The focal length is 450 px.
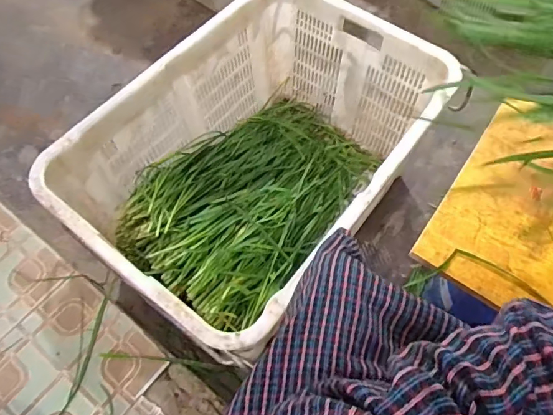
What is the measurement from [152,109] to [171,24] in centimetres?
61.3

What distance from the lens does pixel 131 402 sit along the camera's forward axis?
0.735 meters

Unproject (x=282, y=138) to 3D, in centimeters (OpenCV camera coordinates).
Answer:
(1.5, -17.2, 112.0)

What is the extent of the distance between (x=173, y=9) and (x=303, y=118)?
57.2 cm

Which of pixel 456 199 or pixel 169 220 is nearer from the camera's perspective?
pixel 456 199

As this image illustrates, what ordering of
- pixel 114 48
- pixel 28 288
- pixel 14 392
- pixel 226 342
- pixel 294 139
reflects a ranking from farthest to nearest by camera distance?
1. pixel 114 48
2. pixel 294 139
3. pixel 28 288
4. pixel 14 392
5. pixel 226 342

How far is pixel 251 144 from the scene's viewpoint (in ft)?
3.575

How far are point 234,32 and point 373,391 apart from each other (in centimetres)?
83.4

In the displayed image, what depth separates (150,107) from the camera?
86.7 cm

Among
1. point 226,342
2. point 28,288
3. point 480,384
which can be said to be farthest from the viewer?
point 28,288

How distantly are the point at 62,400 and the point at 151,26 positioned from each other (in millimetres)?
1070

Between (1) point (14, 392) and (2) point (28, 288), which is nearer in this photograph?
(1) point (14, 392)

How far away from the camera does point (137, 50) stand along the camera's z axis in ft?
4.476

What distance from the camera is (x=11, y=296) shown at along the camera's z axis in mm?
823

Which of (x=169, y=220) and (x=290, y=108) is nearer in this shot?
(x=169, y=220)

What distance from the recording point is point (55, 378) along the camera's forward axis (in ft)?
2.446

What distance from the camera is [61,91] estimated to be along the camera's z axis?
1297 mm

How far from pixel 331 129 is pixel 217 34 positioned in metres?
0.422

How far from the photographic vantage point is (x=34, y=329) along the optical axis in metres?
0.791

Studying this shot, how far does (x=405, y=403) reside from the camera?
10.28 inches

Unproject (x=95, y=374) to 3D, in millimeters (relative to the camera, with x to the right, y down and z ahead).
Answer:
(-293, 270, 748)

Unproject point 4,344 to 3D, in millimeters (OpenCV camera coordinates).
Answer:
(-454, 230, 776)

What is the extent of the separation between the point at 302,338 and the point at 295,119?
81.1 centimetres
